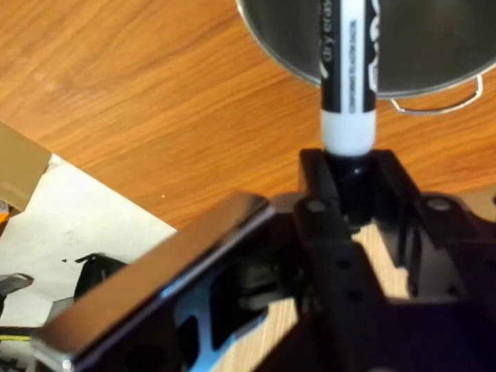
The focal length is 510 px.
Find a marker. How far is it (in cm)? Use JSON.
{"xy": [350, 0], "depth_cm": 14.2}
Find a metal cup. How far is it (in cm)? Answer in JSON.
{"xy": [447, 28], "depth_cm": 19.7}
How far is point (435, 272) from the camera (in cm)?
11.0
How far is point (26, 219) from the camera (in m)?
2.328
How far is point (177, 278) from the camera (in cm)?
9.9
